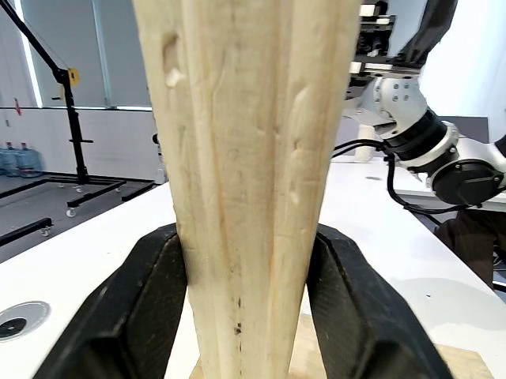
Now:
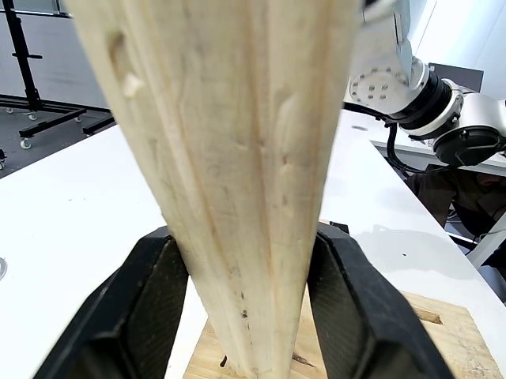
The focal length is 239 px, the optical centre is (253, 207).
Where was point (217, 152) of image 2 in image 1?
moved
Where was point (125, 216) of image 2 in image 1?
hidden
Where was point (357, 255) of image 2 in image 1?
on the gripper
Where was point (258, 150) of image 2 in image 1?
moved
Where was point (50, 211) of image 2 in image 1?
[88, 261]
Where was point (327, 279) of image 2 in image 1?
on the gripper
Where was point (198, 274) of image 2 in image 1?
on the gripper
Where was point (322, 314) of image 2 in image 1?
on the gripper
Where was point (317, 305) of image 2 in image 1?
on the gripper
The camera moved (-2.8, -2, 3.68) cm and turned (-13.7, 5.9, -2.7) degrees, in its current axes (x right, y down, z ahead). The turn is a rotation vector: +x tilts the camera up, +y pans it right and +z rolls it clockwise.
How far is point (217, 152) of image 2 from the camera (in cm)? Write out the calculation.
In image 1: it moved, so can't triangulate
Depth by eye ≈ 5.0 cm
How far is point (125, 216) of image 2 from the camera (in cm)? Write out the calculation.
In image 1: hidden, so can't triangulate
Depth by eye ≈ 31.3 cm
